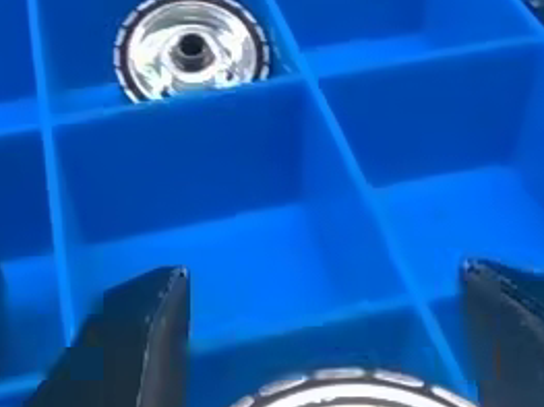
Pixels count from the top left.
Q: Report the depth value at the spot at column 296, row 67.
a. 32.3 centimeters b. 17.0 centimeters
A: b
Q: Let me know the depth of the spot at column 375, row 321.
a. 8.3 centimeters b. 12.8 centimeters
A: b
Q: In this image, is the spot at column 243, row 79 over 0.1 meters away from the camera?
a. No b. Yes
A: b
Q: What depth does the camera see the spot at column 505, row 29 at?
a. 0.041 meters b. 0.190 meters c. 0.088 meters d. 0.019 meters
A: b
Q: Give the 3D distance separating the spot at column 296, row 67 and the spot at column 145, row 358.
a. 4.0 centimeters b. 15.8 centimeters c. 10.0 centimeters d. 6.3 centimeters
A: c
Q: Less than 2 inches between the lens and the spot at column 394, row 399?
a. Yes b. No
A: b
